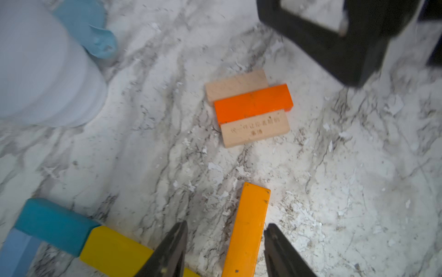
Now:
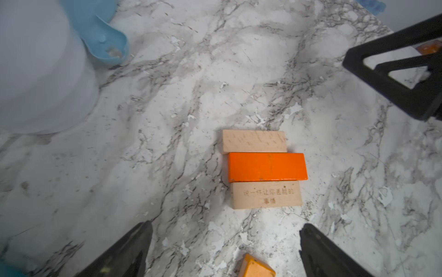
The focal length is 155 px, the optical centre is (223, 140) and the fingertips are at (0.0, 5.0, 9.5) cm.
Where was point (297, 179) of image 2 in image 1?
[282, 108]
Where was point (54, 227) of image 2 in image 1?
[98, 186]
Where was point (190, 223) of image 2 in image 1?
[193, 166]
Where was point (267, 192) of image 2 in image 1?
[253, 125]
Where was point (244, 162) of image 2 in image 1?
[228, 106]
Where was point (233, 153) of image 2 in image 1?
[217, 101]
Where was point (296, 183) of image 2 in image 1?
[281, 112]
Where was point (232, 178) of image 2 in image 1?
[219, 121]
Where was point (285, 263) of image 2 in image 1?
[283, 185]
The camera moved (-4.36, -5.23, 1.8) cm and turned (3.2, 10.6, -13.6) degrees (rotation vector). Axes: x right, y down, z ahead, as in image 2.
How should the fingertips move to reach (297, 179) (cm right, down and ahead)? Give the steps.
In image 1: (282, 108)
Lens distortion: small, but non-square pixels can throw off triangulation
Depth by eye ≈ 17.5 cm
Right of the camera ≈ 8.4 cm
Down from the camera ≈ 4.1 cm
Offset = (right, down, depth) − fingertips = (8.4, 4.1, 17.5) − (0.0, 5.0, 9.5) = (8.4, -0.9, 8.0) cm
Would closing now pinch that exact spot? no
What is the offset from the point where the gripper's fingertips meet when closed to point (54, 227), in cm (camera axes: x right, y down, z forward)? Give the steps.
In image 1: (98, 186)
Lens distortion: small
Without the rotation = (98, 186) rotated by (-3.2, -10.6, 13.6) degrees = (28, 164)
Disparity in y = 164 − 227 = -63 px
Pixels from centre = 164 − 140 = 24 px
Depth = (focal length × move down − pixels from centre × move ahead) / disparity = (155 × (-5.23) − 24 × 1.8) / (-63) = (-810.65 − 43.2) / (-63) = -853.85 / (-63) = 13.6 cm
Right of the camera ≈ -14.8 cm
Down from the camera ≈ 7.1 cm
Offset = (right, down, depth) − fingertips = (-14.8, 7.1, 13.6) − (0.0, 5.0, 9.5) = (-14.8, 2.1, 4.1) cm
Would closing now pinch that exact spot? no
